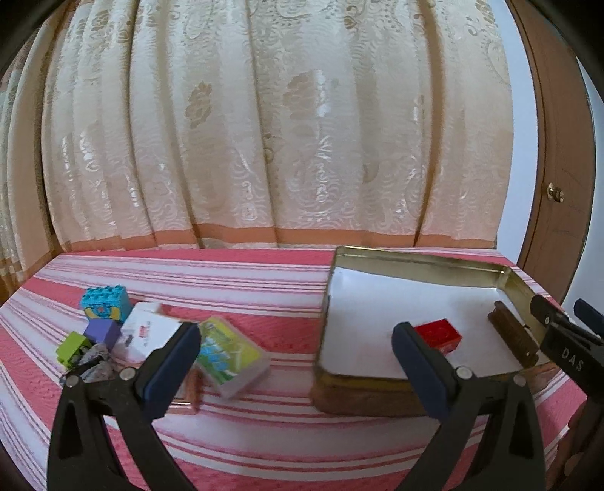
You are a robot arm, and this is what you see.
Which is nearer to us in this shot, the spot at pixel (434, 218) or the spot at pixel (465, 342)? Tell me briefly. The spot at pixel (465, 342).
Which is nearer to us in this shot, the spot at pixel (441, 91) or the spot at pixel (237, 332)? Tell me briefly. The spot at pixel (237, 332).
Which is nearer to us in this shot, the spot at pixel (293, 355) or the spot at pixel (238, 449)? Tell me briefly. The spot at pixel (238, 449).
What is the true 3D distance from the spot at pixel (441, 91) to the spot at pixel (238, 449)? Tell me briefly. Roughly 524 millimetres.
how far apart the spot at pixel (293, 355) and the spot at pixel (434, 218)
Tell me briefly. The distance is about 363 millimetres.
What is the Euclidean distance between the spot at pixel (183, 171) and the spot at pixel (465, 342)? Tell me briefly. Straight line: 495 millimetres.
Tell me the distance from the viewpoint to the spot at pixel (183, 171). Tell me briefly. About 364 millimetres from the camera.
